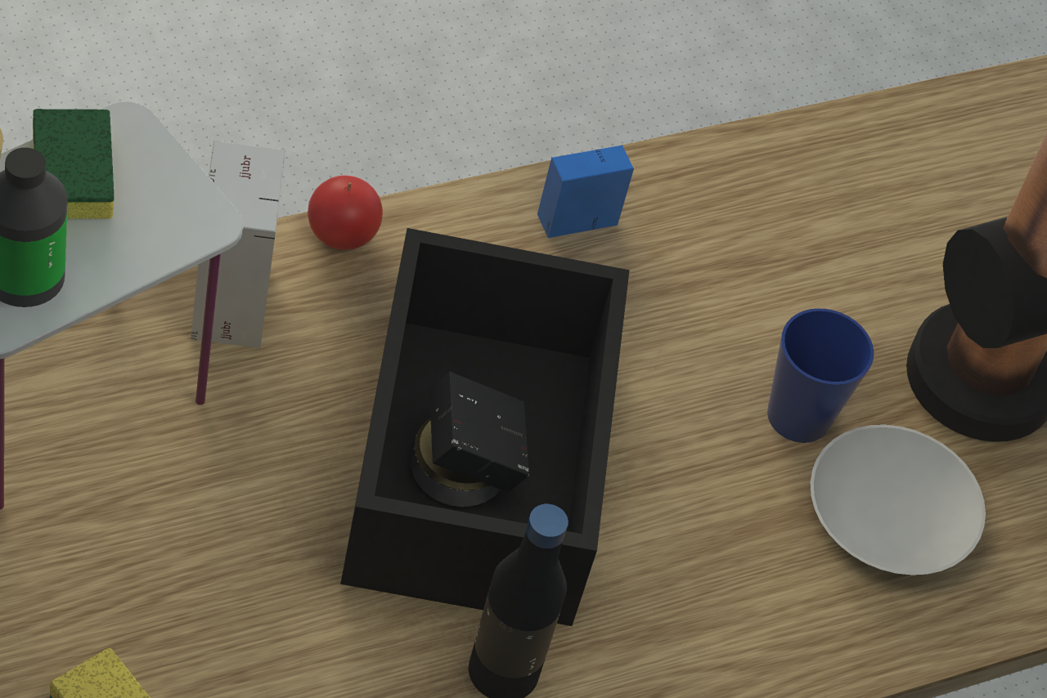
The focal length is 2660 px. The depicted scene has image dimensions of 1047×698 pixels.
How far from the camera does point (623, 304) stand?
2.328m

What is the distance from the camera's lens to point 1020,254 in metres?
2.303

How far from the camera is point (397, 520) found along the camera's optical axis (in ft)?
7.107

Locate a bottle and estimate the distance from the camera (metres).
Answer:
[521, 610], 2.097 metres

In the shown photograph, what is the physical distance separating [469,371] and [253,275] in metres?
0.226

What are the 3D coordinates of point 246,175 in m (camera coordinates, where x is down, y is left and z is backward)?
(-0.149, 0.238, -2.288)

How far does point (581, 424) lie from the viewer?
7.836 feet

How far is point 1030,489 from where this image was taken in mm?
2428

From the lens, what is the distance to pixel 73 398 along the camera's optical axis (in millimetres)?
2323

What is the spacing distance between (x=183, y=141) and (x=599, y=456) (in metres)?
1.630

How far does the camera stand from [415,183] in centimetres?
373.8

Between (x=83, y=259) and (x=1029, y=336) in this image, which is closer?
(x=83, y=259)

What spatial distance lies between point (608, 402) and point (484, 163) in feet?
5.106

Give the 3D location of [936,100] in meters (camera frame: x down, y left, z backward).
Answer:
(-0.254, -0.421, -2.708)

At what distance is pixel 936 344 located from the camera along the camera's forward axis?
2.468 m

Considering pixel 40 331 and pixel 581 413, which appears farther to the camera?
pixel 581 413

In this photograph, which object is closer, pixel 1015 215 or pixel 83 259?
pixel 83 259

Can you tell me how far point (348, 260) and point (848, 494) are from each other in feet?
1.665
